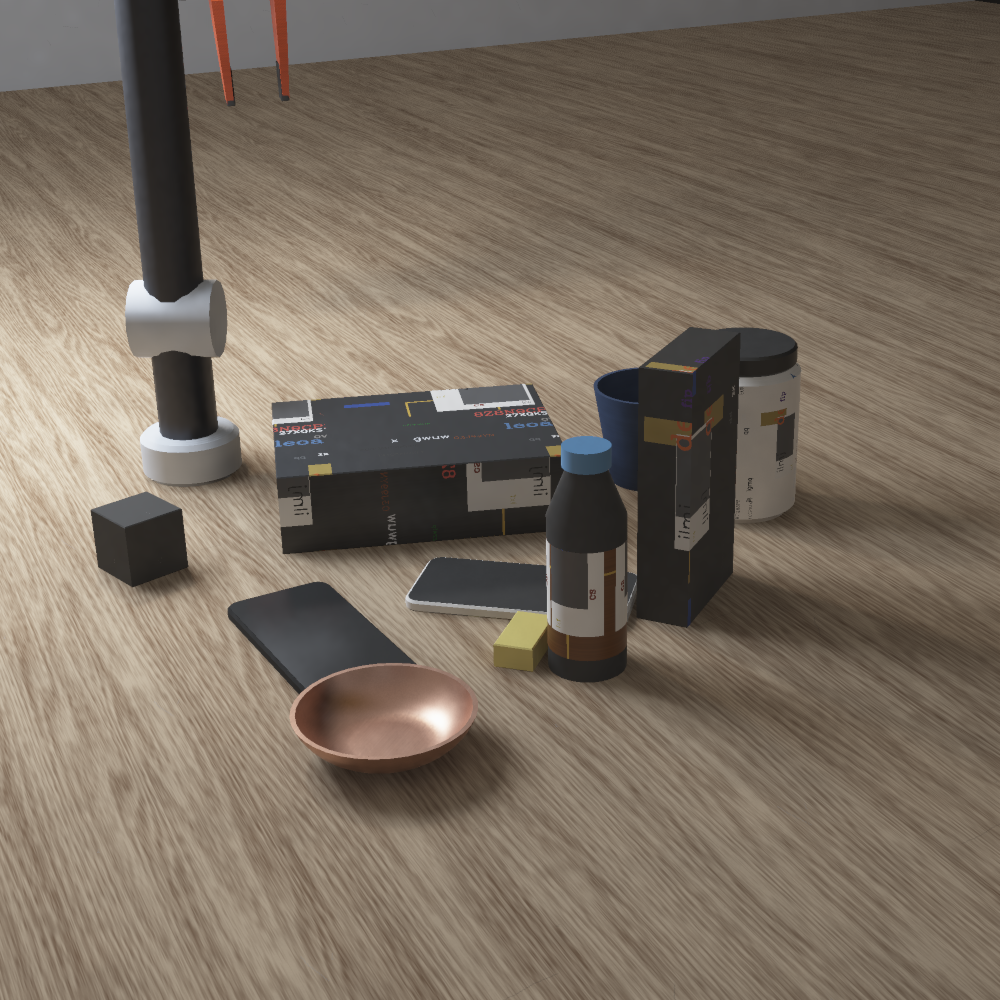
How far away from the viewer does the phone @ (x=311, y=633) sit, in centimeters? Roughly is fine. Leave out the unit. 107
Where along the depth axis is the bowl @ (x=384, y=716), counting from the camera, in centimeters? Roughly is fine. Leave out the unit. 98
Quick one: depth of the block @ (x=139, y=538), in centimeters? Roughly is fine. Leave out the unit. 115
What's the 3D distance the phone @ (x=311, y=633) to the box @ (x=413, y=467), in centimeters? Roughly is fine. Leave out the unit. 17
